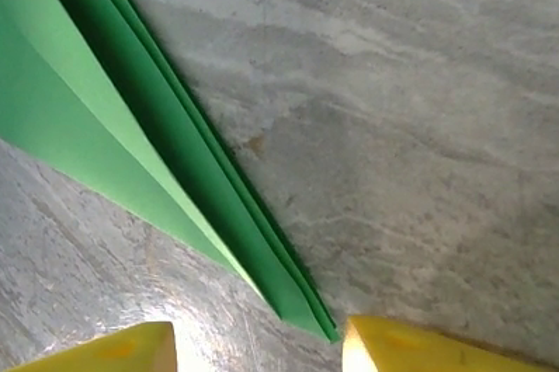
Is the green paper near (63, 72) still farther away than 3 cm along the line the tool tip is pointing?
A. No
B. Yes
B
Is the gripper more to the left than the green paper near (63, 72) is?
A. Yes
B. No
B
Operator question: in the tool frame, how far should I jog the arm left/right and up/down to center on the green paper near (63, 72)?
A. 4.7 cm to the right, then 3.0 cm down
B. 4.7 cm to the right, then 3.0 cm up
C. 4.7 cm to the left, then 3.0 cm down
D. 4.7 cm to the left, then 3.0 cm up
D
